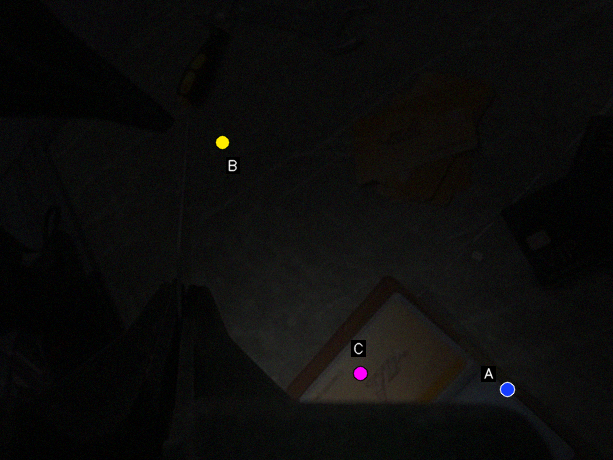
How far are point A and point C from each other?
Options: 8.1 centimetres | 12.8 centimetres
8.1 centimetres

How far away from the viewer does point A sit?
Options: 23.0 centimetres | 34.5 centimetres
34.5 centimetres

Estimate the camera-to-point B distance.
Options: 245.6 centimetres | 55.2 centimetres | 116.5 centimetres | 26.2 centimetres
55.2 centimetres

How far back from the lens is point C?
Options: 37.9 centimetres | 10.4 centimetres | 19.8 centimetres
37.9 centimetres

